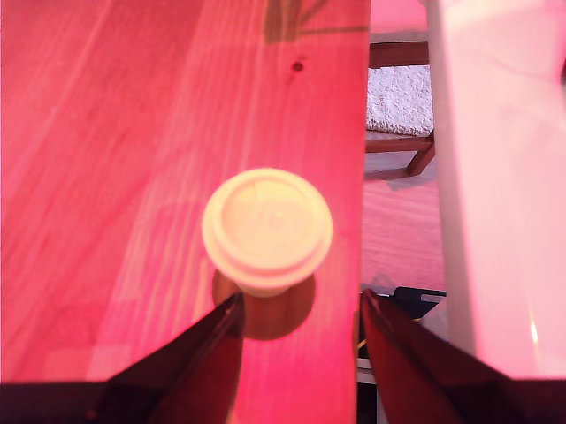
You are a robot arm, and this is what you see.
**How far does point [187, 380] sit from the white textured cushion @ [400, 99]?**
Roughly 118.4 centimetres.

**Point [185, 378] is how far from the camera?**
7.9 centimetres from the camera.

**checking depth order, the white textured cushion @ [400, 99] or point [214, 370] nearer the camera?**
Going with point [214, 370].

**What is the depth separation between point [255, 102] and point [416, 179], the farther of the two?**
89.1 centimetres more distance.

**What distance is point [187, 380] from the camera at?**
8.0 centimetres.

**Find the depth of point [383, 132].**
Somewhere near 109.2 centimetres.

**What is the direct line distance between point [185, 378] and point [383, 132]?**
Roughly 108.4 centimetres.

